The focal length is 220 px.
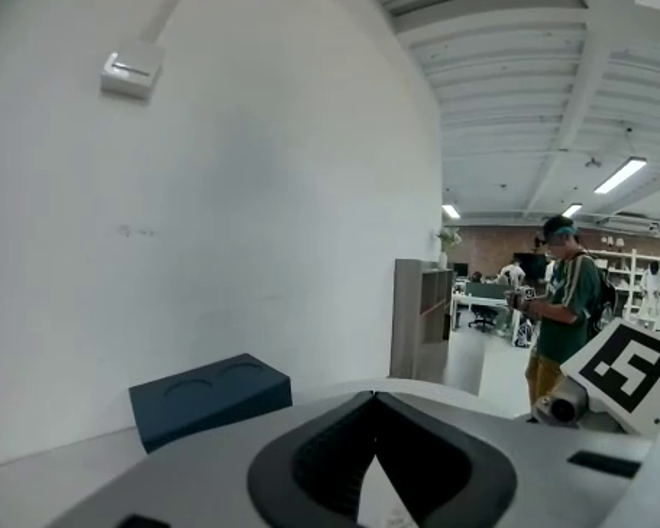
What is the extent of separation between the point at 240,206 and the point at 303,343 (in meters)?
0.372

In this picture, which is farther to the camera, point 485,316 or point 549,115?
point 485,316

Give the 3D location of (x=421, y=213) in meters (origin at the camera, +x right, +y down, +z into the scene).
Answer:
(0.577, -0.338, 1.313)

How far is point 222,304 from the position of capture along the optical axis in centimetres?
41.4

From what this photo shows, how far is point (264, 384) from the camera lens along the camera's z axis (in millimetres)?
327

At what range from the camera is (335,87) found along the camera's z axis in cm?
62.3

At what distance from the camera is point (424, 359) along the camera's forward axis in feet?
4.014

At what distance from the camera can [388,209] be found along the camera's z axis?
36.77 inches

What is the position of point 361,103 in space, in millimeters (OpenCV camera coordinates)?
(93, -610, 738)

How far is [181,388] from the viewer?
11.68 inches

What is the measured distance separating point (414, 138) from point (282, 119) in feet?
3.330

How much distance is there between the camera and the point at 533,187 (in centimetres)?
309.0

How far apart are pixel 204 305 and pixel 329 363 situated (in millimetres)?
425

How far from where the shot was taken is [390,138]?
0.925m

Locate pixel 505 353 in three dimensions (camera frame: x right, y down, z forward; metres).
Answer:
(2.846, 1.450, 2.668)

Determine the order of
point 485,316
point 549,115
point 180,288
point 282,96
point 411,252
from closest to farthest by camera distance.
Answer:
point 180,288, point 282,96, point 411,252, point 549,115, point 485,316

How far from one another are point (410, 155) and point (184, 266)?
47.31 inches

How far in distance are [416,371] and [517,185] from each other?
4478mm

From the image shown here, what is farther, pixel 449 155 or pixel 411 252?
pixel 449 155

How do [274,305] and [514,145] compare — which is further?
[514,145]

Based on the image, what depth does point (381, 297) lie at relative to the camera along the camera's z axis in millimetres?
913

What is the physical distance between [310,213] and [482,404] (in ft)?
1.974

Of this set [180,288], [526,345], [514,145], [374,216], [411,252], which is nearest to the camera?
[180,288]
